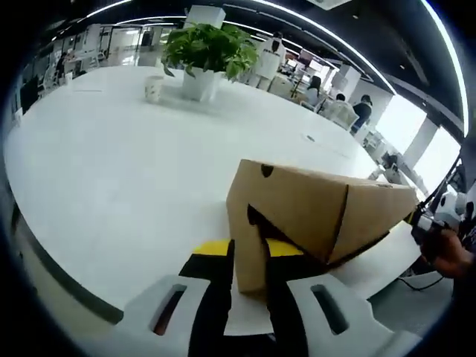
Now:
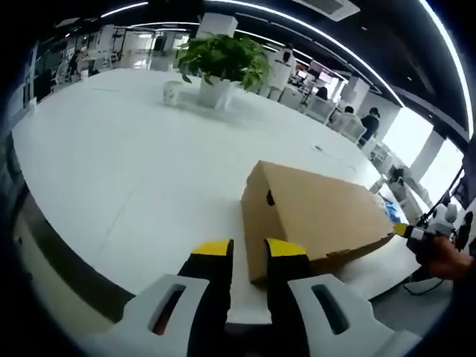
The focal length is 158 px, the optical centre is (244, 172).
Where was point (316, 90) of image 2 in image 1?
[306, 78]
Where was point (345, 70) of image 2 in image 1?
[336, 58]
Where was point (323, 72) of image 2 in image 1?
[313, 60]
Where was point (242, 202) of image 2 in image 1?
[227, 204]
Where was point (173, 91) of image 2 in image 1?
[155, 86]
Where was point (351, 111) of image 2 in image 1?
[342, 98]
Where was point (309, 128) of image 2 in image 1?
[300, 117]
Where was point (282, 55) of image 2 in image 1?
[270, 44]
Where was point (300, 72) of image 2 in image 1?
[289, 61]
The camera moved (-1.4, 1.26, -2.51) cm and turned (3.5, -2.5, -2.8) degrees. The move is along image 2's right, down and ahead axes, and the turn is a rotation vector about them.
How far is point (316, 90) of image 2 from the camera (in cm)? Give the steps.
Same point in image 1: (306, 78)
Lens distortion: too large to triangulate
Depth by eye ≈ 297.2 cm
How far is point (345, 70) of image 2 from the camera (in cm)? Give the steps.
Same point in image 1: (336, 58)
Lens distortion: too large to triangulate
Depth by eye ≈ 453.6 cm
